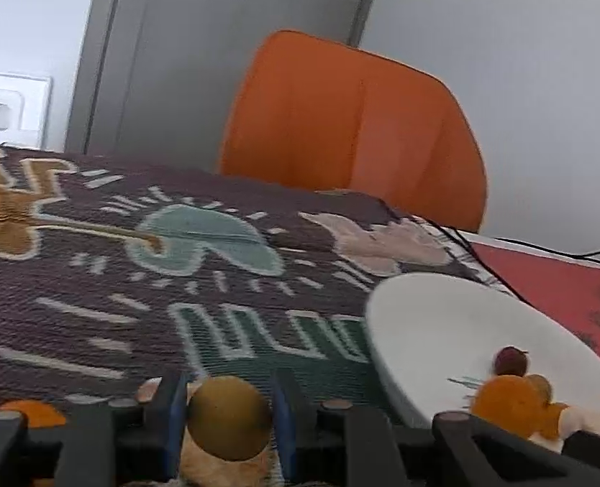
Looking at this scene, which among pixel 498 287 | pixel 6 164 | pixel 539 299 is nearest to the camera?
pixel 6 164

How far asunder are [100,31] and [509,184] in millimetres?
1194

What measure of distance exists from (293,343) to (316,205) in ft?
0.788

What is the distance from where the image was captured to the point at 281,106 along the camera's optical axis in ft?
2.424

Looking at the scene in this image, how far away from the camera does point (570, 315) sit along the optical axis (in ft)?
1.731

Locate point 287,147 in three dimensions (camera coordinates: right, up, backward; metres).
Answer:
(-0.017, 0.137, -0.760)

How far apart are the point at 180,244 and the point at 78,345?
136 millimetres

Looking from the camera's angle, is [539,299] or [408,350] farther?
[539,299]

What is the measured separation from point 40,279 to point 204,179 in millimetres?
247

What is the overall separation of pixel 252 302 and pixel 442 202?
1.972ft

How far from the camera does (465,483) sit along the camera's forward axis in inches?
2.96

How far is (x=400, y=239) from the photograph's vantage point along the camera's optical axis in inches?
19.83

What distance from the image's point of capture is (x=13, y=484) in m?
0.073

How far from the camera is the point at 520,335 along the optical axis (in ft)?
1.208

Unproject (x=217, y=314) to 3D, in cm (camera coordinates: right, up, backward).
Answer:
(-4.7, -4.1, -30.6)

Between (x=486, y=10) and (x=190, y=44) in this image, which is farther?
(x=190, y=44)

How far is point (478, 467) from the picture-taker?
0.078 meters

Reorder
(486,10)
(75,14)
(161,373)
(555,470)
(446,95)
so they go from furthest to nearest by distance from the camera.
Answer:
1. (75,14)
2. (486,10)
3. (446,95)
4. (161,373)
5. (555,470)

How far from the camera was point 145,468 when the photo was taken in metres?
0.092

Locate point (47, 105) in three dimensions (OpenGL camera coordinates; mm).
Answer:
(-749, 424, -1444)

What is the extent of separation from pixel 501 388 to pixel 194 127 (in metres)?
1.545

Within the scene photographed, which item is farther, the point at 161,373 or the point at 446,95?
the point at 446,95

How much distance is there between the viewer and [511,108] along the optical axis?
3.728 feet
